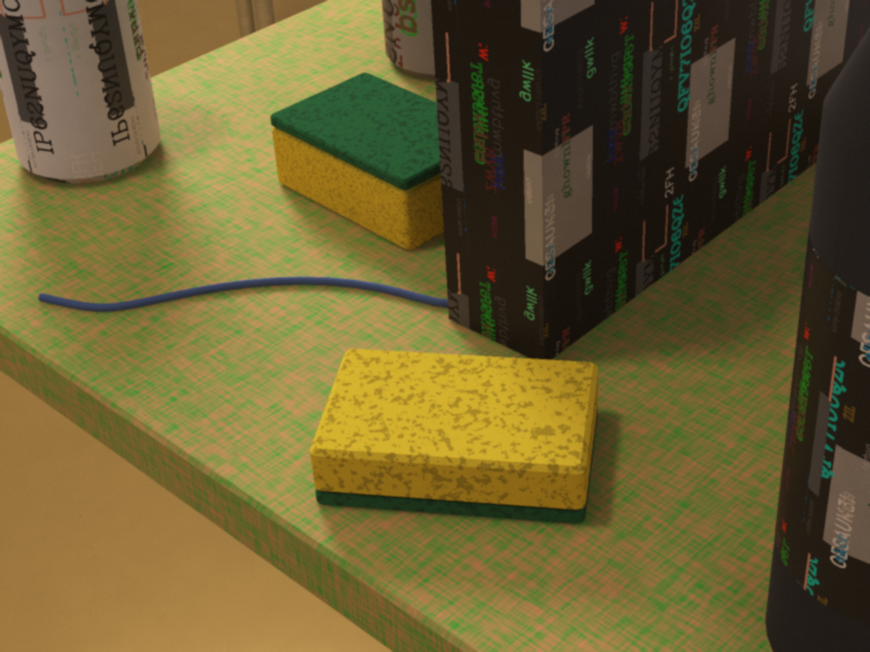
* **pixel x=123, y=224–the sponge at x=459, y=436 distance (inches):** 10
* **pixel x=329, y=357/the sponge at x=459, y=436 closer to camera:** sponge at x=459, y=436
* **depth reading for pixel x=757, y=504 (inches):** 21
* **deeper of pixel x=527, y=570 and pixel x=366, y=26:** pixel x=366, y=26
